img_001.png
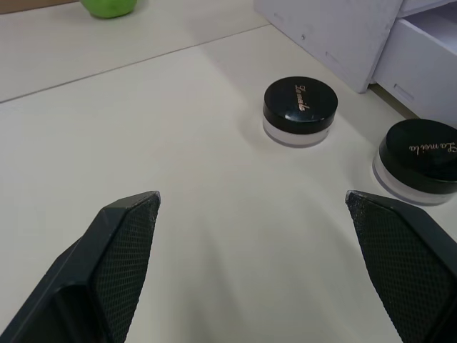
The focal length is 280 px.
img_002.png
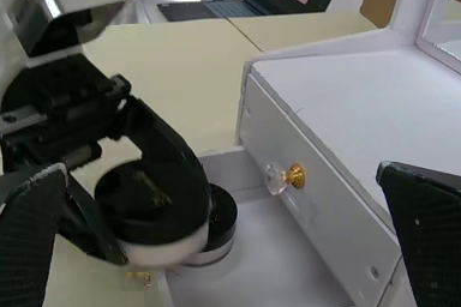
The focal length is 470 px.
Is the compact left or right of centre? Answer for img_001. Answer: Right.
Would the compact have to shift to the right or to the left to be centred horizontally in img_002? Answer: Right.
